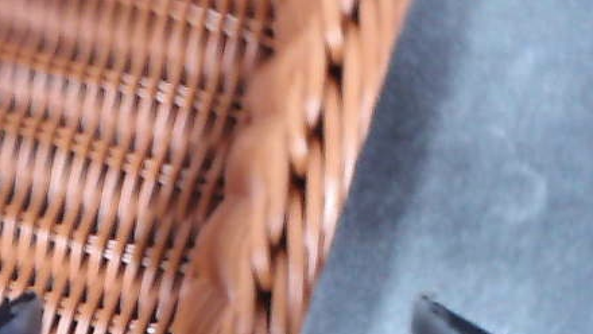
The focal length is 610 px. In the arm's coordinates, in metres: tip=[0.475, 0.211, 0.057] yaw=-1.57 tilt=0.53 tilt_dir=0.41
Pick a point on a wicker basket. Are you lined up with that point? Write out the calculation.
Wicker basket: pixel (90, 97)
Where the gripper would land: (238, 307)
Error right in the image ≈ -0.047 m
Error up in the image ≈ 0.055 m
Image right, in the arm's axes = (cos(yaw), sin(yaw)) = (cos(-1.57), sin(-1.57)) = (0.001, -1.000)
Image up, in the arm's axes = (-sin(yaw), cos(yaw)) = (1.000, 0.001)
Move = error right × image right + error up × image up = -0.047 × (0.001, -1.000) + 0.055 × (1.000, 0.001) = (0.055, 0.047) m
New position = tip + move = (0.475, 0.211) + (0.055, 0.047) = (0.530, 0.258) m
Distance to move = √(0.055² + 0.047²) = 0.072 m
Lined up (within 0.02 m)? 0.072 ≥ 0.02, so no
